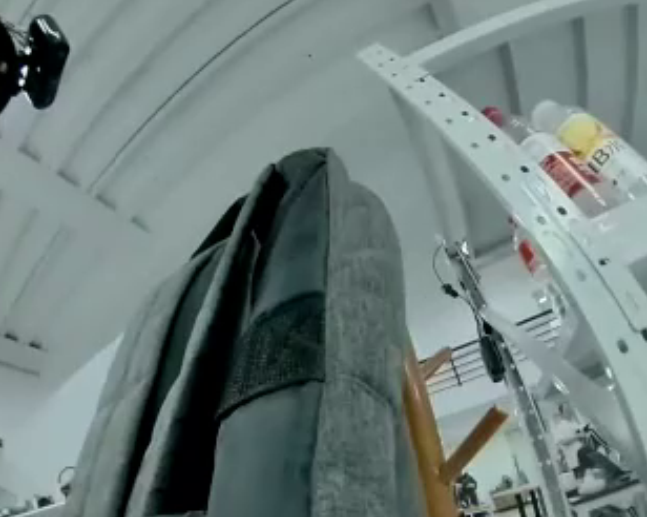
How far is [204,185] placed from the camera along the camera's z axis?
5.345 ft

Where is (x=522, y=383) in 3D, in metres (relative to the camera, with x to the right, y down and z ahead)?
(0.455, 0.253, 0.625)

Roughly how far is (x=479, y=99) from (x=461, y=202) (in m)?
0.235

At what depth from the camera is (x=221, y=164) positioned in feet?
5.179

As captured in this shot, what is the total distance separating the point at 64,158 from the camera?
4.296ft

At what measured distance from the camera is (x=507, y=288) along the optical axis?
3.945 m

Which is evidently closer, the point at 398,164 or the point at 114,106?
the point at 114,106

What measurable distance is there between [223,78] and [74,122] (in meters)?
0.700

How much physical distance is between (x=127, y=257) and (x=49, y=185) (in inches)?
24.67

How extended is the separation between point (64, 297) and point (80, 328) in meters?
0.407

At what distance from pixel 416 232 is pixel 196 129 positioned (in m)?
1.739

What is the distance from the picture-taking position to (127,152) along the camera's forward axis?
1407mm

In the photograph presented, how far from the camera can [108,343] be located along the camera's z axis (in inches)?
88.67

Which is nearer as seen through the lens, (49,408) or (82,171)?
(82,171)

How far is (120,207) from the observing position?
5.175 feet

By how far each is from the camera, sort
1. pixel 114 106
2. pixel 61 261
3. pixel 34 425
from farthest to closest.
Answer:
pixel 34 425 → pixel 61 261 → pixel 114 106

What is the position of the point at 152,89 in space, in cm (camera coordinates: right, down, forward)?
(-70.1, -76.9, 126.0)

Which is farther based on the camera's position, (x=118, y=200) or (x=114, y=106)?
(x=118, y=200)

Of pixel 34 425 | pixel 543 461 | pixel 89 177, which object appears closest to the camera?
pixel 543 461

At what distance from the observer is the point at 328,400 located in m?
0.080

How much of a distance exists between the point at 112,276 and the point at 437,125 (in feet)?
7.023

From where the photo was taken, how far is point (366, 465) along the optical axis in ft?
0.228

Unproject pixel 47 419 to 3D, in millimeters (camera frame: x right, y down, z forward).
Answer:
(-2671, 1380, 2116)
